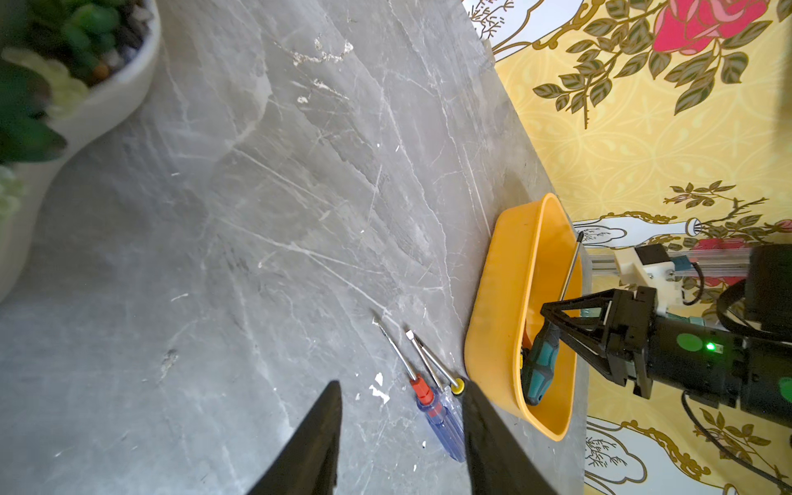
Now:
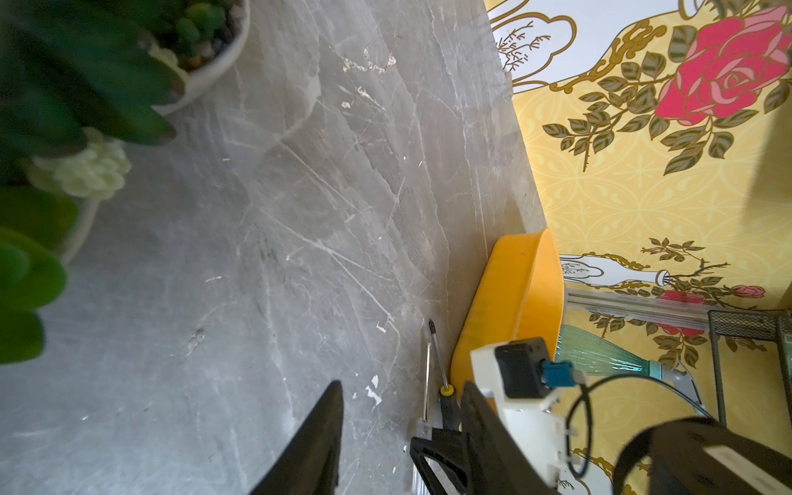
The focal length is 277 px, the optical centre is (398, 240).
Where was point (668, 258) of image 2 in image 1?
[696, 205]
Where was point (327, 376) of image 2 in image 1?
[323, 380]
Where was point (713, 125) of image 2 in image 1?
[721, 48]
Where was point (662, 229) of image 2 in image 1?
[683, 174]
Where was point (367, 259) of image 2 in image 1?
[351, 255]
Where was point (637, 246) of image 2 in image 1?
[658, 198]
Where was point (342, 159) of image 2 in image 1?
[307, 156]
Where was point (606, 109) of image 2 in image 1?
[598, 56]
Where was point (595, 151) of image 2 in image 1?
[594, 104]
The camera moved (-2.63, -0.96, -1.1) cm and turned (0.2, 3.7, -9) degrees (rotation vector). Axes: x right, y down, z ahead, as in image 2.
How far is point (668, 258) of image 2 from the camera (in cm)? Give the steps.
Same point in image 1: (696, 205)
Lens distortion: small
Corrected for the turn = (696, 205) rotated by (-0.2, -3.7, 9) degrees = (661, 251)
Shift in x = 661 - 668 = -7 px, too small to triangulate
Depth by eye ≈ 58.7 cm
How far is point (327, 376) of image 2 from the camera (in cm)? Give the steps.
Same point in image 1: (323, 380)
Lens distortion: small, but non-square pixels can throw off triangulation
Depth by eye ≈ 19.3 cm
